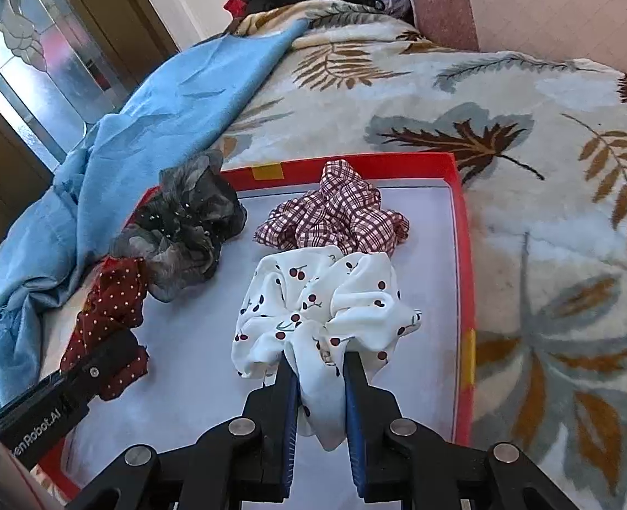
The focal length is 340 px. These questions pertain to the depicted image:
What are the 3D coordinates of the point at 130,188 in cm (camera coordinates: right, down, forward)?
(-20.6, -7.7, 33.8)

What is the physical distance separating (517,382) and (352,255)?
105 mm

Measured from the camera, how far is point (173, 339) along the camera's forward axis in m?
0.20

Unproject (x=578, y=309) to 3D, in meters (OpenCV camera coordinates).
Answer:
(0.147, 0.028, 0.143)

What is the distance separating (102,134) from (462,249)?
532 millimetres

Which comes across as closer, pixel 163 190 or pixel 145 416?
pixel 145 416

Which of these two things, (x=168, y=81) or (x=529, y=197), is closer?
(x=529, y=197)

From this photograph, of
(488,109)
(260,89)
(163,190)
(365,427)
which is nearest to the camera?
(365,427)

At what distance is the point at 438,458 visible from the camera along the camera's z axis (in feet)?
0.20

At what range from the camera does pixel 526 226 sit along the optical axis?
7.17 inches

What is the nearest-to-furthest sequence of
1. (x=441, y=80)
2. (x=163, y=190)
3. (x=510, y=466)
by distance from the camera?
(x=510, y=466), (x=163, y=190), (x=441, y=80)

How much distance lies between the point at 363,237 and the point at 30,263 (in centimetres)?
33.3

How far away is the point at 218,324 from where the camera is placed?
201 mm

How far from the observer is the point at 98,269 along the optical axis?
297 mm

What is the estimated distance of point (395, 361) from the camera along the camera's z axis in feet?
0.52

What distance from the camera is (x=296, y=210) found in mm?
197

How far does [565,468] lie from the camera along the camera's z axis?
101 mm

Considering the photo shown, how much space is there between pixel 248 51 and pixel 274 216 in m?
0.41

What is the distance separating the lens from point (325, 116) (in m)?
0.32

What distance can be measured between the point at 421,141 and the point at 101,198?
13.38 inches

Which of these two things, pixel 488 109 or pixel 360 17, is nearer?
pixel 488 109

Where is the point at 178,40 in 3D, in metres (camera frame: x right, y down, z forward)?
(-0.458, -0.744, 0.926)

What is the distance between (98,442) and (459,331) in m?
0.24
